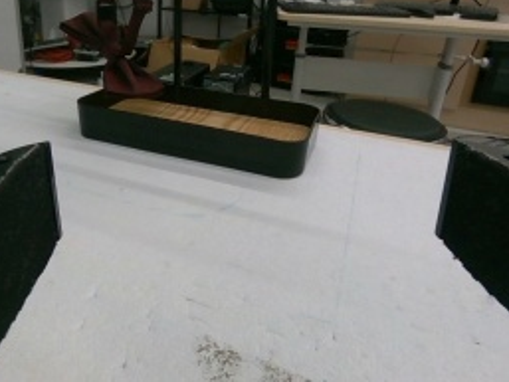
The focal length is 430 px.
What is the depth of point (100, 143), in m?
0.362
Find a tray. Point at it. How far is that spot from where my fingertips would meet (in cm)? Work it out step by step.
Where the fingertips would meet: at (235, 169), depth ≈ 11.2 cm
Tray: at (238, 135), depth ≈ 31.4 cm
Forward = object depth - fingertip depth = 31.4 - 11.2 = 20.2 cm
Right of the fingertips ≈ 1.8 cm
Down from the fingertips ≈ -1.3 cm
Straight-line distance = sqrt(forward^2 + right^2 + down^2) = sqrt(20.2^2 + 1.8^2 + (-1.3)^2) = 20.3 cm
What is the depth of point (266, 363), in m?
0.169
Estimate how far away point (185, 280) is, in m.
0.212
